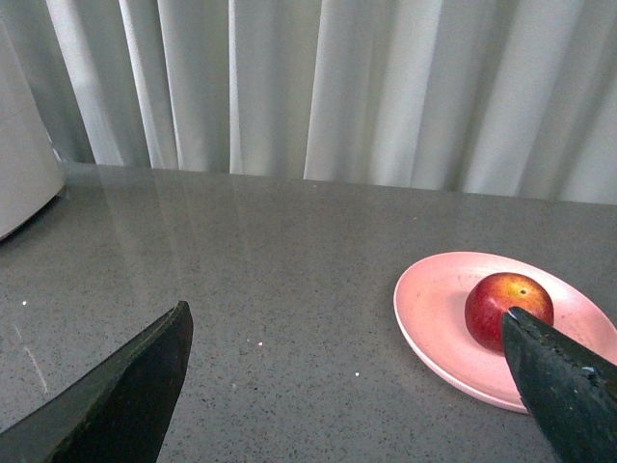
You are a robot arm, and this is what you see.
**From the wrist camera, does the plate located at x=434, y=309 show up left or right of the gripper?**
Right, as far as I can tell.

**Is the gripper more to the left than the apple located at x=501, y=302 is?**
Yep

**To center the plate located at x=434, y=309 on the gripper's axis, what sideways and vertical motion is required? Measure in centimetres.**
Move 13.8 centimetres to the right and 22.6 centimetres down.

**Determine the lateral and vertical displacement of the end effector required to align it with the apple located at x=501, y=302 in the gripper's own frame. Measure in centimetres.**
The sideways and vertical offset from the gripper's axis to the apple located at x=501, y=302 is 17.6 centimetres to the right and 16.7 centimetres down.

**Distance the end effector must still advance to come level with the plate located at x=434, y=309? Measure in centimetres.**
26.6 centimetres in the pointing direction.

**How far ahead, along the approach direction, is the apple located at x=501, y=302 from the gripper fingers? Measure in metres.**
Estimated 0.207 metres.

